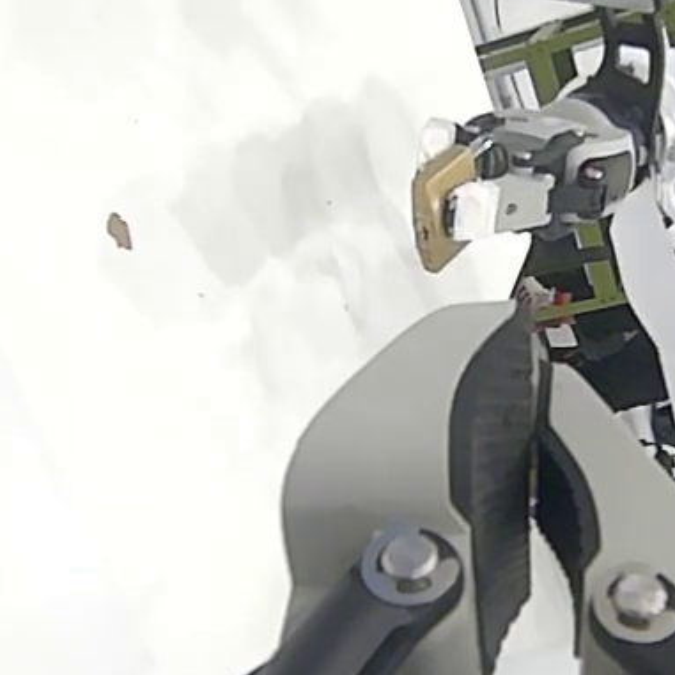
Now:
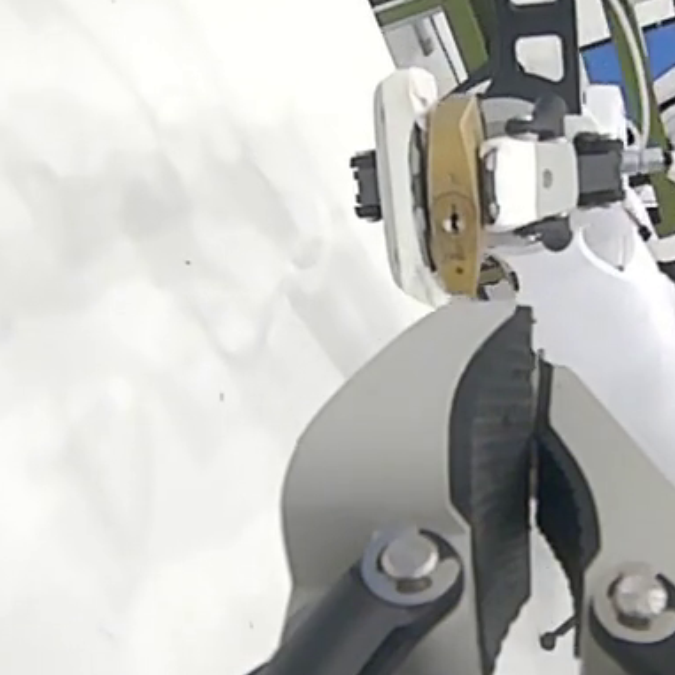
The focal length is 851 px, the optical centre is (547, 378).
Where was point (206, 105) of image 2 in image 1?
[342, 84]
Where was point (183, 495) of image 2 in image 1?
[307, 363]
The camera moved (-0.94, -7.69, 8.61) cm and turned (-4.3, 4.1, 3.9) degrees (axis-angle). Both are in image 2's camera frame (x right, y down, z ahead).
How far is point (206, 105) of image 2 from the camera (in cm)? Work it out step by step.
In image 1: (342, 84)
Lens distortion: small
With the camera's turn undone = (342, 84) rotated by (4.3, -4.1, -3.9) degrees = (246, 21)
Shift in y = 21 - 105 = -84 px
Pixels from centre = 21 - 378 = -357 px
Depth = (focal length × move down - pixels from centre × move ahead) / shift = (851 × (-7.69) - (-357) × 8.61) / (-84) = (-6544.19 - (-3073.77)) / (-84) = -3470.42 / (-84) = 41.3 cm
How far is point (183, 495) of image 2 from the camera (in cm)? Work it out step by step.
In image 1: (307, 363)
Lens distortion: small
With the camera's turn undone = (307, 363) rotated by (4.3, -4.1, -3.9) degrees = (236, 317)
Shift in y = 317 - 495 = -178 px
Pixels from centre = 317 - 378 = -61 px
Depth = (focal length × move down - pixels from centre × move ahead) / shift = (851 × (-7.69) - (-61) × 8.61) / (-178) = (-6544.19 - (-525.21)) / (-178) = -6018.98 / (-178) = 33.8 cm
